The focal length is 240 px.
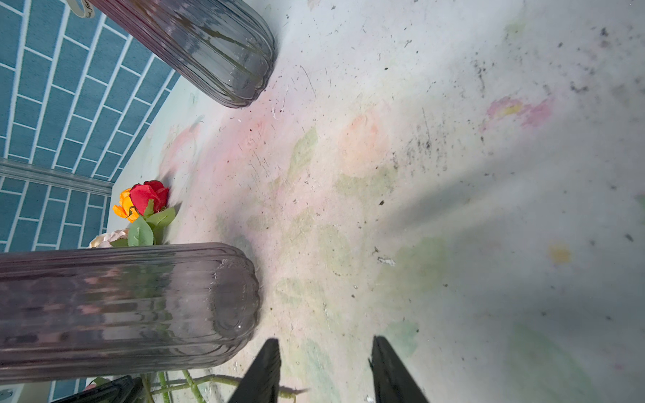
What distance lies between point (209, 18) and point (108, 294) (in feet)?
0.779

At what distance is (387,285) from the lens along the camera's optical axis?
15.4cm

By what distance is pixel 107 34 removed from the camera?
1.522 ft

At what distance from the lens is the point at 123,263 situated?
18.5 cm

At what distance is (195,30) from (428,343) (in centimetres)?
30.6

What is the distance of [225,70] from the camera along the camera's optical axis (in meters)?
0.267

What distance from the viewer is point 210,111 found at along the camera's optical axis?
0.388 metres

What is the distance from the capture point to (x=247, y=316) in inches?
8.52

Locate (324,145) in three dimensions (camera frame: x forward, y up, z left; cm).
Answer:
(21.5, 4.5, -0.2)

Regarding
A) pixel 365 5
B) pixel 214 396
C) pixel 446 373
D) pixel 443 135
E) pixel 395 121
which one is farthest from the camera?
pixel 214 396

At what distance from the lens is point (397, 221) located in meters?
0.159

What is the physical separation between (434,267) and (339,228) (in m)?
0.071

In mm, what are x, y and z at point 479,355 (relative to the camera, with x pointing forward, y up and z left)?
(118, -72, -78)

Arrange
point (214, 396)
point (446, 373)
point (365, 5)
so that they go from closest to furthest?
point (446, 373)
point (365, 5)
point (214, 396)

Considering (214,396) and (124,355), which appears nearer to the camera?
(124,355)

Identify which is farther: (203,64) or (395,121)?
(203,64)

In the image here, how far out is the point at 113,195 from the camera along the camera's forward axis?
0.726 m

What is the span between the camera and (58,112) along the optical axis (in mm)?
562

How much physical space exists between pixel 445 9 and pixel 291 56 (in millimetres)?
161

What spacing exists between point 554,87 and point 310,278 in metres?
0.182

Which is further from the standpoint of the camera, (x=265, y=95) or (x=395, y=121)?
(x=265, y=95)

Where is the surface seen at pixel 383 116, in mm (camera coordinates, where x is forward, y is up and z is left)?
(183, 58, -46)

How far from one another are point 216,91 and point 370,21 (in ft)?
0.587
